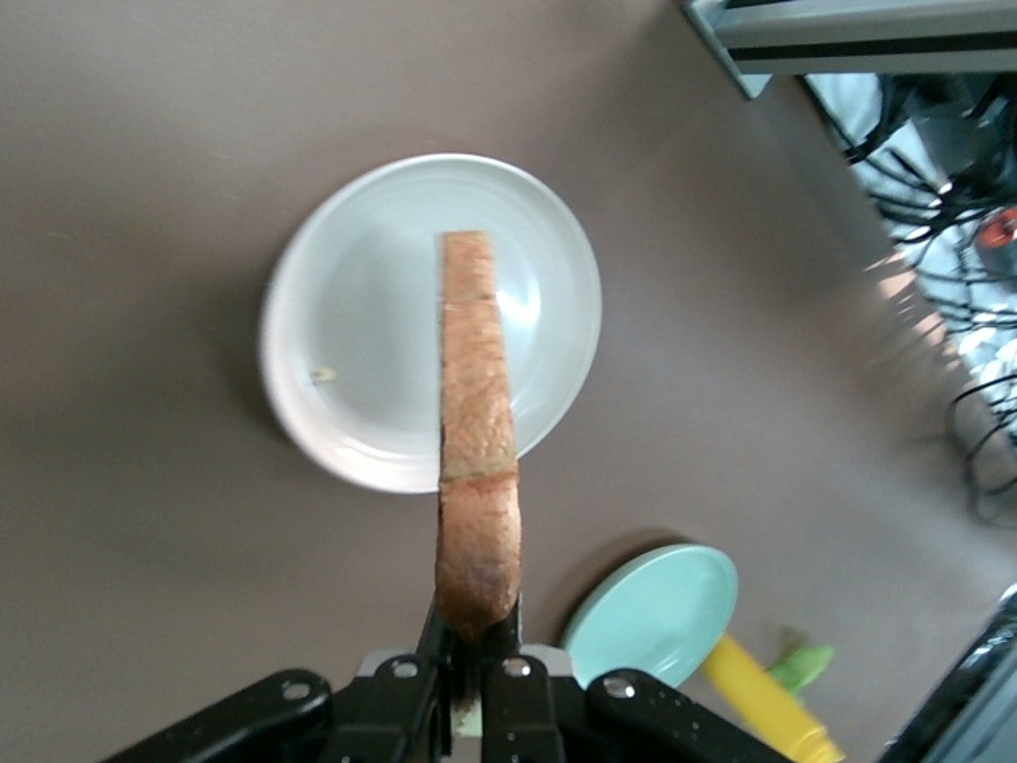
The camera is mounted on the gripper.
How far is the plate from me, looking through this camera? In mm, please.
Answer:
353 mm
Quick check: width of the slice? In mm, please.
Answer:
14 mm
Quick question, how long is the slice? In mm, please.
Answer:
95 mm
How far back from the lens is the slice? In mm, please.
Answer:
114 mm
